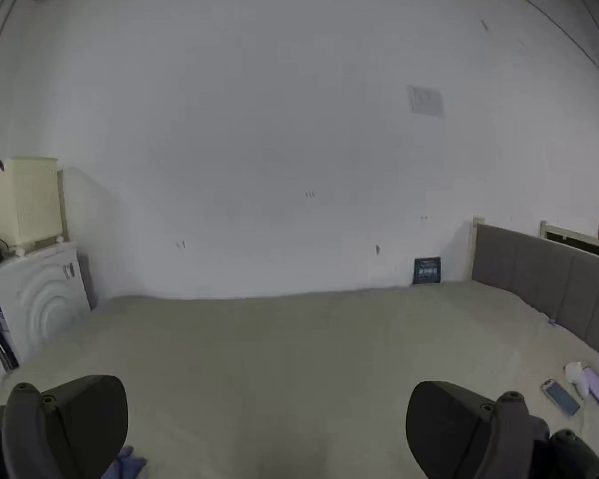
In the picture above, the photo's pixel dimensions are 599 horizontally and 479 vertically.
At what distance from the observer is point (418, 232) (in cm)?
124.3

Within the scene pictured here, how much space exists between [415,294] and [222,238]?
36.92 inches

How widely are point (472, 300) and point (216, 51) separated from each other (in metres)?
1.671

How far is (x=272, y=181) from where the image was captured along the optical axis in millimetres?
1137

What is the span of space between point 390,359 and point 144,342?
786 millimetres

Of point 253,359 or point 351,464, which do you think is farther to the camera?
point 253,359

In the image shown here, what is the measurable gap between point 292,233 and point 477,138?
123.3 centimetres

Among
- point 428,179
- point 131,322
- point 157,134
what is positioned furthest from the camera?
point 428,179

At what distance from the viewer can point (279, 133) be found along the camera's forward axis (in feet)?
3.628

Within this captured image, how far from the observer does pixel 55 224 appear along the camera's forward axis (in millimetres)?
929

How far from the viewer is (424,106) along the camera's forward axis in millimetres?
1143

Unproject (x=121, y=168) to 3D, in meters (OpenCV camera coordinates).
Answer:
(-0.890, -0.388, 1.048)

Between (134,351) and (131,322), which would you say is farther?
(131,322)

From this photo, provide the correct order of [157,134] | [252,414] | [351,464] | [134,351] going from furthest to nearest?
[157,134] > [134,351] > [252,414] > [351,464]

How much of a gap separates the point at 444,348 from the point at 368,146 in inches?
36.51

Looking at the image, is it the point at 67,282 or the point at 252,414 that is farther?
the point at 67,282

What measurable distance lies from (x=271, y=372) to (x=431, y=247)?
1.081 m

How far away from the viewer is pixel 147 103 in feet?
3.304

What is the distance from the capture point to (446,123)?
1167 millimetres

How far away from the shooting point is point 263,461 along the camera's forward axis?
12.78 inches

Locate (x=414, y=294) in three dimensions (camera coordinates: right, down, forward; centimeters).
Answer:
(53.2, 24.2, 107.3)

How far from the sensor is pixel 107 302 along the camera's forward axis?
101.1 cm

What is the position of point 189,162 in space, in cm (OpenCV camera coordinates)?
(-50.7, -37.3, 108.5)
